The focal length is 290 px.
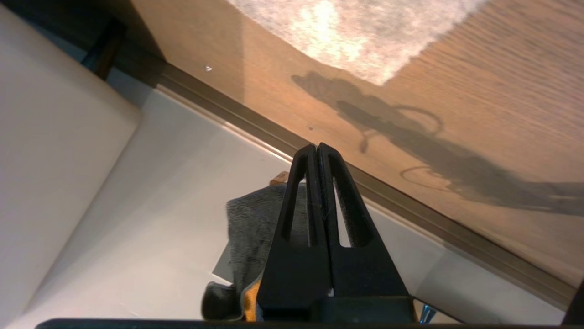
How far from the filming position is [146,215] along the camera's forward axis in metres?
0.69

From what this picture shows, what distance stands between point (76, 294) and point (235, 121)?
527 mm

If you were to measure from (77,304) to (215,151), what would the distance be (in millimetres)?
455

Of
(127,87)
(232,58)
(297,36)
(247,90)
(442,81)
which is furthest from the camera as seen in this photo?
(127,87)

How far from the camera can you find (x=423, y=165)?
533 millimetres

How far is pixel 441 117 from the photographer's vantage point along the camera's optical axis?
0.36 meters

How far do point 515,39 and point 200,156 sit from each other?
64.2 cm

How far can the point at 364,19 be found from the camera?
0.846 ft

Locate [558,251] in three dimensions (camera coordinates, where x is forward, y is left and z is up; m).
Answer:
(0.601, -0.546, -0.166)

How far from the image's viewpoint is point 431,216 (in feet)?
2.53

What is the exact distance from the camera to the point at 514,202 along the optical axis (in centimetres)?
48.6

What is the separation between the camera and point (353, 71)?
0.35 metres

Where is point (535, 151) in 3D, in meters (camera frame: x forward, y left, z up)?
(0.329, -0.273, 0.020)

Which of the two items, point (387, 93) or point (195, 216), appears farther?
point (195, 216)

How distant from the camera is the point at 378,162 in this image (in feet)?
2.12

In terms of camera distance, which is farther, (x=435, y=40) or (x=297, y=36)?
(x=297, y=36)

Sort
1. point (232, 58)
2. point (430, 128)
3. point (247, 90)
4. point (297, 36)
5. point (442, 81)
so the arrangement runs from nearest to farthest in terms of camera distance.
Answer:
point (442, 81)
point (297, 36)
point (430, 128)
point (232, 58)
point (247, 90)

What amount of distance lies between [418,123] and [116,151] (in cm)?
61.1

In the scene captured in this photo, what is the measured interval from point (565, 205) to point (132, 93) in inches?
33.72

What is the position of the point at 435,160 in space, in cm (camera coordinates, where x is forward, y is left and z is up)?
(48.8, -23.8, 1.6)

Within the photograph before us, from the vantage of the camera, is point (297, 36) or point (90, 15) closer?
point (297, 36)

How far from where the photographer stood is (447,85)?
296 millimetres

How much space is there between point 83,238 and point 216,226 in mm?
296
